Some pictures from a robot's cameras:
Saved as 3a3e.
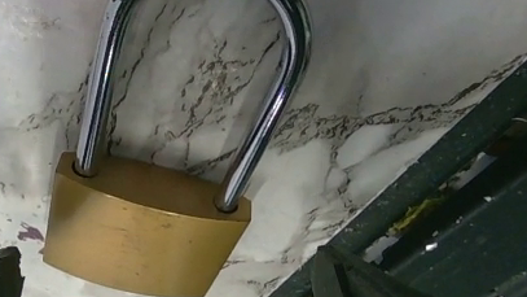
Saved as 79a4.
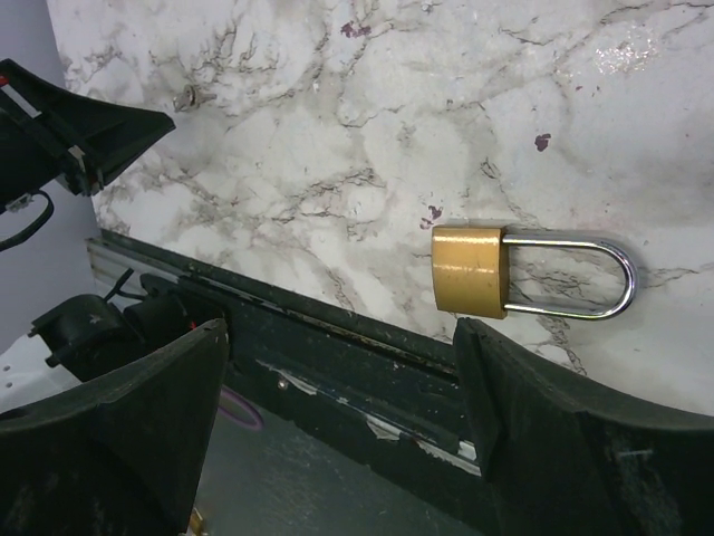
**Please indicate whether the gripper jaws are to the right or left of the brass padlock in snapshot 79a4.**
left

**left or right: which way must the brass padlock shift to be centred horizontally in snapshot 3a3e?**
right

